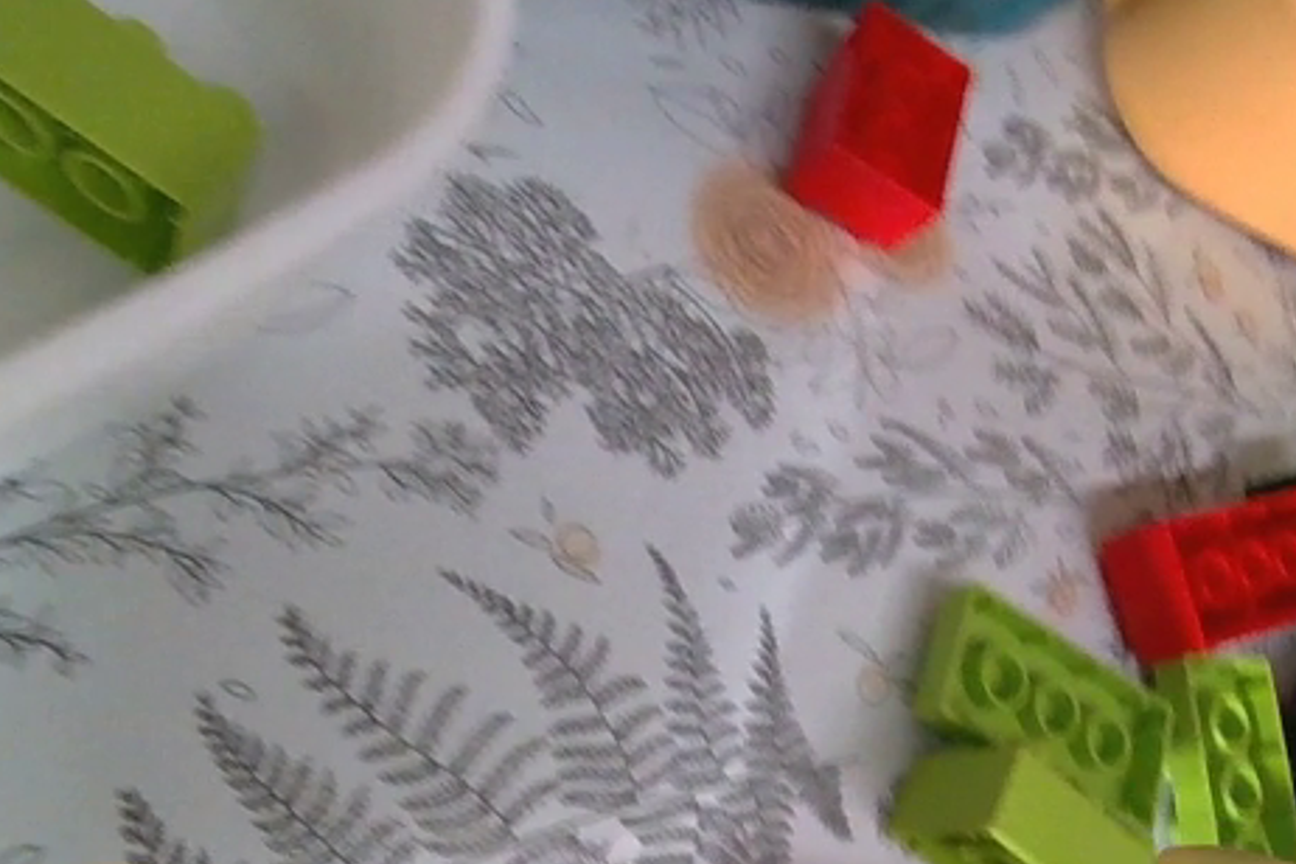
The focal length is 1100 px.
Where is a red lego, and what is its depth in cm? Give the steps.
Location: (885, 108)
Endpoints: (817, 89), (947, 167)
Size in the image = √((947 − 817)² + (167 − 89)²) = 152 px
Actual size ≈ 3.5 cm
Depth = focal length × actual size / size in the image = 1100 × 3.5 / 152 = 25.3 cm
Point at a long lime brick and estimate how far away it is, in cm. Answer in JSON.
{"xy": [1002, 680], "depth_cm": 24.1}
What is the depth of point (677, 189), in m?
0.247
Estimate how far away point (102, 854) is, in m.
0.164
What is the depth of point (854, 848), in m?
0.222
